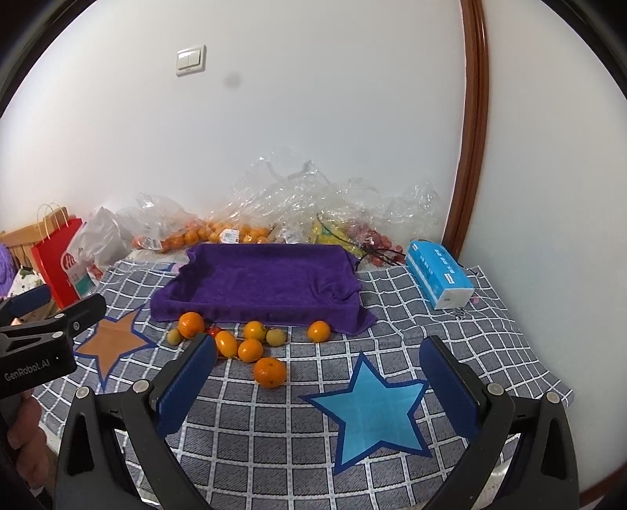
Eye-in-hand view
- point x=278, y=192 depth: 59 cm.
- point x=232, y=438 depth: 21 cm.
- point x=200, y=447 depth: 19 cm.
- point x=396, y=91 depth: 49 cm.
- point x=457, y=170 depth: 61 cm.
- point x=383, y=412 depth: 25 cm.
